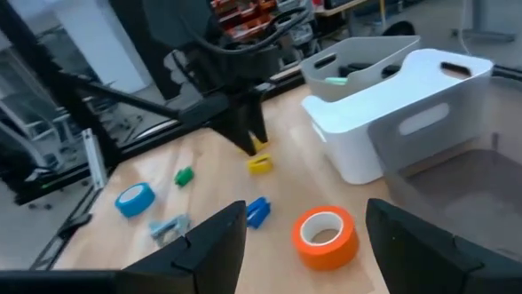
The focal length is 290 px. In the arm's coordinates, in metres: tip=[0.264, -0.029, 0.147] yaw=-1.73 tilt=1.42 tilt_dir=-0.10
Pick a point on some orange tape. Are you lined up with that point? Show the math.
Orange tape: pixel (327, 256)
Spot straight below the gripper: below the image
Offset right in the image: about -0.015 m
Offset up in the image: about 0.094 m
Image right, in the arm's axes = (cos(yaw), sin(yaw)) = (cos(-1.73), sin(-1.73)) = (-0.159, -0.987)
Image up, in the arm's axes = (-sin(yaw), cos(yaw)) = (0.987, -0.159)
Move = offset right * image right + offset up * image up = -0.015 * (-0.159, -0.987) + 0.094 * (0.987, -0.159) = (0.095, 0.000) m
Goal = tip + move = (0.264, -0.029) + (0.095, 0.000) = (0.359, -0.029) m
Length of the move = sqrt(0.095^2 + 0.000^2) = 0.095 m
Lined up (within 0.02 m)? 0.095 >= 0.02, so no
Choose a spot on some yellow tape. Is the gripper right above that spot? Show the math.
Yellow tape: pixel (260, 164)
Spot straight below the gripper: below the image
Offset right in the image: about -0.089 m
Offset up in the image: about 0.296 m
Image right, in the arm's axes = (cos(yaw), sin(yaw)) = (cos(-1.73), sin(-1.73)) = (-0.159, -0.987)
Image up, in the arm's axes = (-sin(yaw), cos(yaw)) = (0.987, -0.159)
Move = offset right * image right + offset up * image up = -0.089 * (-0.159, -0.987) + 0.296 * (0.987, -0.159) = (0.306, 0.041) m
Goal = tip + move = (0.264, -0.029) + (0.306, 0.041) = (0.570, 0.012) m
Length of the move = sqrt(0.306^2 + 0.041^2) = 0.309 m
Lined up (within 0.02 m)? 0.309 >= 0.02, so no
